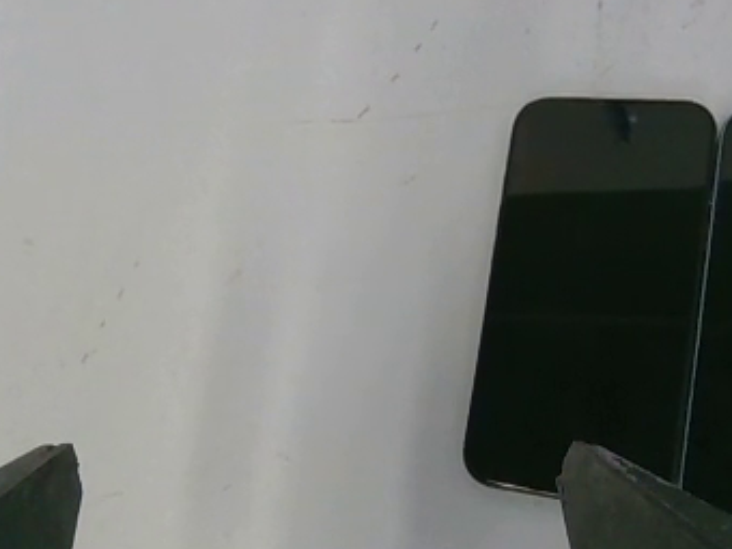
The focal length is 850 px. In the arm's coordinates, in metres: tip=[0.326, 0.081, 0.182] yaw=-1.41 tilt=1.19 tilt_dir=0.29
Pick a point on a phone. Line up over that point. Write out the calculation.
Phone: pixel (595, 291)
Where the gripper would land: (462, 536)
Offset right in the picture ≈ 0.053 m
Offset up in the picture ≈ 0.083 m
Picture right, in the arm's axes = (cos(yaw), sin(yaw)) = (cos(-1.41), sin(-1.41)) = (0.160, -0.987)
Picture up, in the arm's axes = (-sin(yaw), cos(yaw)) = (0.987, 0.160)
Move = offset right × picture right + offset up × picture up = 0.053 × (0.160, -0.987) + 0.083 × (0.987, 0.160) = (0.090, -0.039) m
New position = tip + move = (0.326, 0.081) + (0.090, -0.039) = (0.416, 0.042) m
Distance to move = √(0.090² + (-0.039)²) = 0.098 m
Lined up already (within 0.02 m)? 0.098 ≥ 0.02, so no
